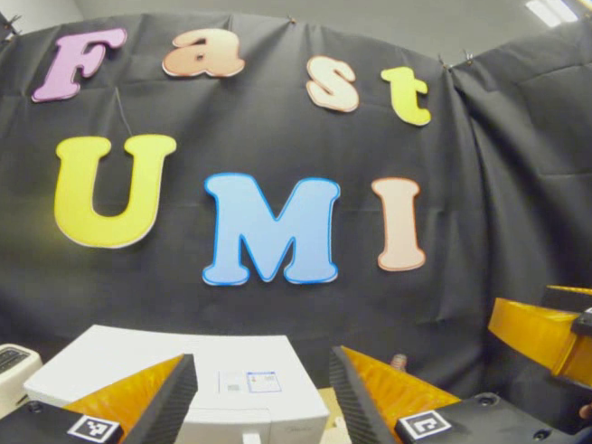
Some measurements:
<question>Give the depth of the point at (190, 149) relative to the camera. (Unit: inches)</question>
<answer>Approx. 27 in.</answer>
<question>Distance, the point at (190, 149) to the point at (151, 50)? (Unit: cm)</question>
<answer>Approx. 44 cm.</answer>
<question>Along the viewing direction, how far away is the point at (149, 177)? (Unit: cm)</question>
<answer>Approx. 64 cm.</answer>
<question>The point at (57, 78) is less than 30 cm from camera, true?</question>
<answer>Nope.</answer>
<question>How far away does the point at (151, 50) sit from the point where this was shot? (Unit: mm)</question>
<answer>Approx. 674 mm.</answer>
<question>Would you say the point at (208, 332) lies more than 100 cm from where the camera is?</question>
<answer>Nope.</answer>
